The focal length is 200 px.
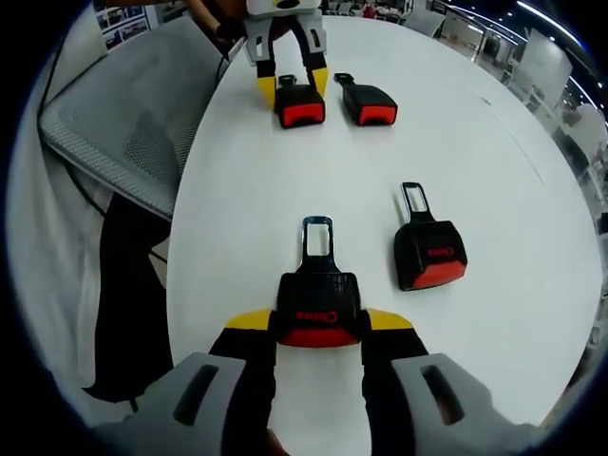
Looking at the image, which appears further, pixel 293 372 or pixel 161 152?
pixel 161 152

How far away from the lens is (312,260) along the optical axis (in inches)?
5.57

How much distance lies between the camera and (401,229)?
5.50 inches

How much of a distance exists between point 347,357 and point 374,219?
10.9cm

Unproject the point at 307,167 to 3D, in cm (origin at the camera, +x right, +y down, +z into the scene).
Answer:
(-0.2, -5.7, 18.6)

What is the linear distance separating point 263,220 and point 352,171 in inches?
3.72

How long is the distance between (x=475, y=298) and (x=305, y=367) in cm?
15.4

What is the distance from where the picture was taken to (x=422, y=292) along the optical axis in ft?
0.435

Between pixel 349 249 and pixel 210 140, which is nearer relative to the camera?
pixel 349 249

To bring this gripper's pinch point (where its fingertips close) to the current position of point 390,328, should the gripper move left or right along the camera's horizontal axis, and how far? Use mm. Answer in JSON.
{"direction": "right", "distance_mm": 35}

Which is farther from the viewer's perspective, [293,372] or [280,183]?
[280,183]

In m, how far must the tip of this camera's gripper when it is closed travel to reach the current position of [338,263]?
0.044

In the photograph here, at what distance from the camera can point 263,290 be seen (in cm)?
13.6

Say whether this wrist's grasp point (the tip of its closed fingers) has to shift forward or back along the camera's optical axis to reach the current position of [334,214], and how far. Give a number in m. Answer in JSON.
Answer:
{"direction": "forward", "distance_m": 0.038}

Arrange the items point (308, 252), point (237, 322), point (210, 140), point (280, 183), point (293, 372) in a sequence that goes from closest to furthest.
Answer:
point (237, 322)
point (293, 372)
point (308, 252)
point (280, 183)
point (210, 140)

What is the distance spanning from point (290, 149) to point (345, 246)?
116mm

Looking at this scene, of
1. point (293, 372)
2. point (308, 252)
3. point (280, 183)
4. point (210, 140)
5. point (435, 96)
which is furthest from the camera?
point (435, 96)

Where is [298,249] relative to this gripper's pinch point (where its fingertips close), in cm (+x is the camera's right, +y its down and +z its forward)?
(-1.2, -4.5, 2.5)

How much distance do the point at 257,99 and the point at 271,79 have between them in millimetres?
78

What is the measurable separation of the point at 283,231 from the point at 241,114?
190mm

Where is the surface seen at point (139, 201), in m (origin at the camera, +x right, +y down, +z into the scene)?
(-0.163, -0.024, 0.140)

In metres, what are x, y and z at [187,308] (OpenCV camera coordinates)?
(-0.096, 0.063, 0.128)

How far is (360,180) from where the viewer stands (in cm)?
17.9

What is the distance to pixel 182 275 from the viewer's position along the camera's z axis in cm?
13.9

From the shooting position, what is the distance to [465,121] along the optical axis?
251 mm

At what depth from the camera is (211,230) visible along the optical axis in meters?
0.158

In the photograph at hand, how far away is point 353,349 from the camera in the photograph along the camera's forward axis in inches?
4.61
